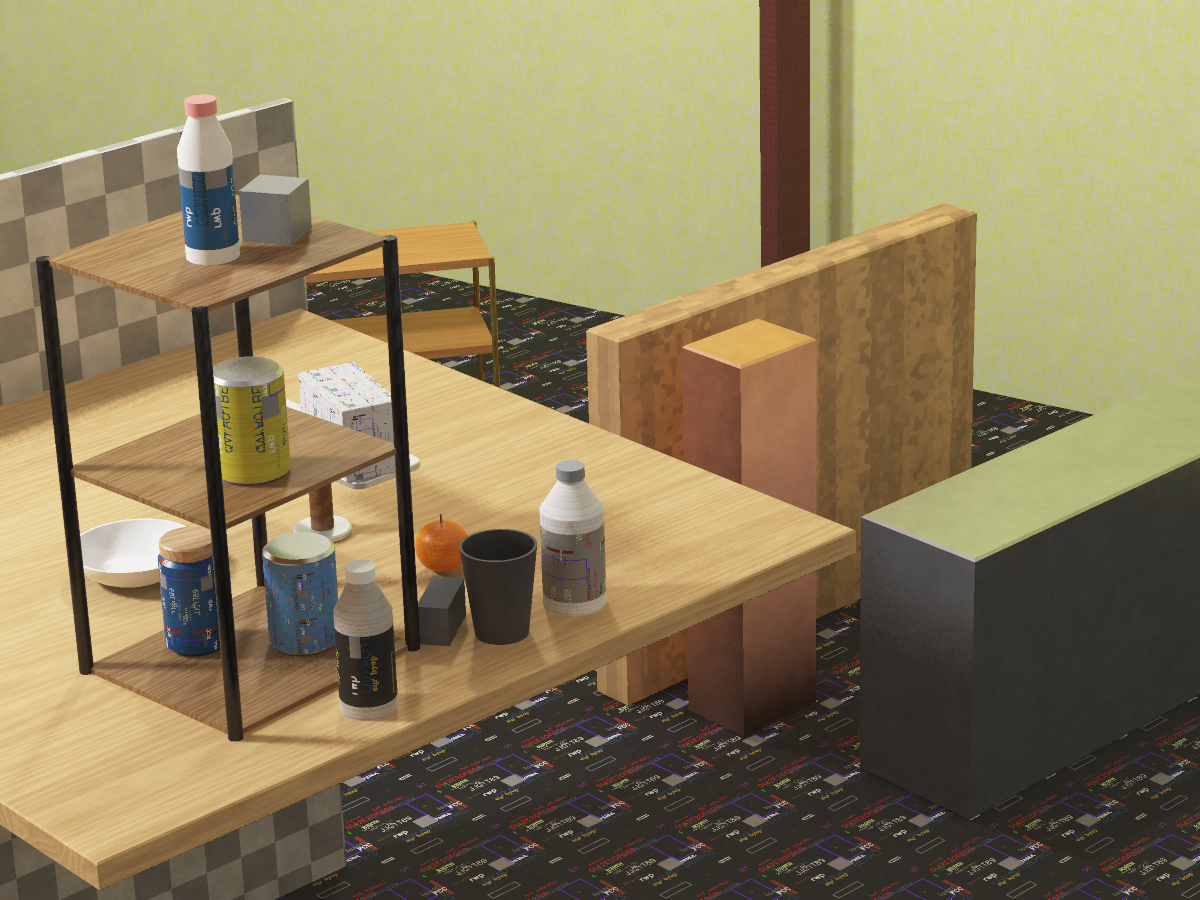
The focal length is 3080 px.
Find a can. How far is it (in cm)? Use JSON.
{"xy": [300, 593], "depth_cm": 312.4}
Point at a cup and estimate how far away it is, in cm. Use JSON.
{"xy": [499, 583], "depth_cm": 314.5}
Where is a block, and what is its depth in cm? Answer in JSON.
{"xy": [441, 610], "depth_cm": 316.8}
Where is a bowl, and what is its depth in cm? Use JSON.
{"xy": [124, 551], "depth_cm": 339.8}
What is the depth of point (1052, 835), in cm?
448.3
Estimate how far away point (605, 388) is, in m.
4.688
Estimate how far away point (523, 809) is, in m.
4.594
